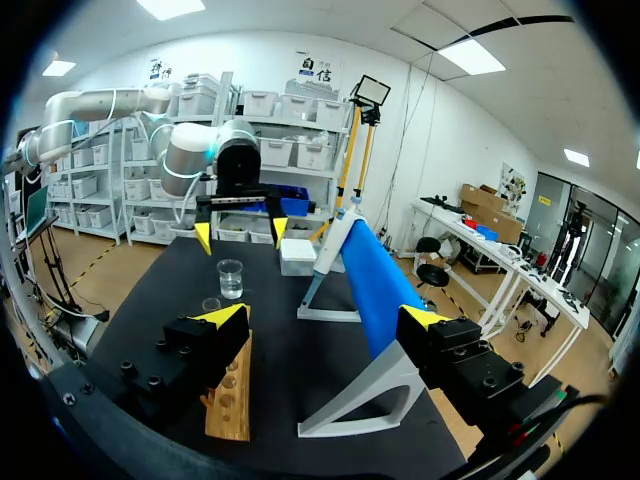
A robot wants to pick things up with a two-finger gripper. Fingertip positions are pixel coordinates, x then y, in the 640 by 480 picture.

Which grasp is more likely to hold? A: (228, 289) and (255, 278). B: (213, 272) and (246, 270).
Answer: B

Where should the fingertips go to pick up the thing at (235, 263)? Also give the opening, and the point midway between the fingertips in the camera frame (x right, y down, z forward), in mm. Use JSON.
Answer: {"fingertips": [[214, 276], [246, 275]], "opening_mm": 84, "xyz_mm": [-232, 106, 481]}

